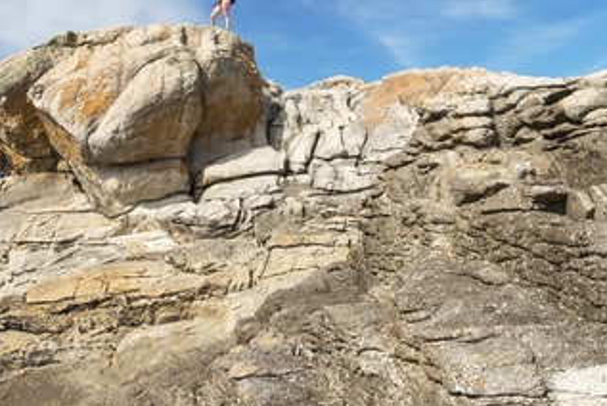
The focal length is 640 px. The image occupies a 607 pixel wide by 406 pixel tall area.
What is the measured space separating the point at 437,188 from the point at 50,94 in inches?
663

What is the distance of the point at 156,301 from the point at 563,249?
14.1 meters

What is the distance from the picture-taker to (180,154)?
88.4 feet

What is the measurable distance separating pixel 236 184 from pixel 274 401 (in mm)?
13787

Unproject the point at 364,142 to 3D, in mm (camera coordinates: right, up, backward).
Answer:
(2622, 2499, -26301)

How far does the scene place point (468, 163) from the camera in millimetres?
16756

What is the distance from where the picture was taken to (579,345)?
36.2 ft

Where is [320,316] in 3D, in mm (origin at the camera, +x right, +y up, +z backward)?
(537, -2688, -15912)

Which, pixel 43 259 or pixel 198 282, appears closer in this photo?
pixel 198 282

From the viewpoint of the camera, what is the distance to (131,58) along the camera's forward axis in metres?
26.9

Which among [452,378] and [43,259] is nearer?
[452,378]

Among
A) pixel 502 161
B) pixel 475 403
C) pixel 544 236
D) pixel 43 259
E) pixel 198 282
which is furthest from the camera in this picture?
pixel 43 259

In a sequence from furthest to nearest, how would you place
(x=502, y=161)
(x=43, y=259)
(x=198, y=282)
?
(x=43, y=259) > (x=198, y=282) > (x=502, y=161)

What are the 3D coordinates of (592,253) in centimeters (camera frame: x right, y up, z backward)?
(556, -101, -1163)

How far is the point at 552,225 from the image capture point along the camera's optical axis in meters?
12.7

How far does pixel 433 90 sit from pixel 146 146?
11844mm

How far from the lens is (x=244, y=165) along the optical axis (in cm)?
2681

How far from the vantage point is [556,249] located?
12.4 meters

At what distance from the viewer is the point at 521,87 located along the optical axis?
1668cm

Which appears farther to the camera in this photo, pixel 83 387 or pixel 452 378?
pixel 83 387

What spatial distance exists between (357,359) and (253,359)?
2712 millimetres

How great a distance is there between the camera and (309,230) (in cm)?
2319

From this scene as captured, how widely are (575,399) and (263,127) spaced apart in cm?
2030
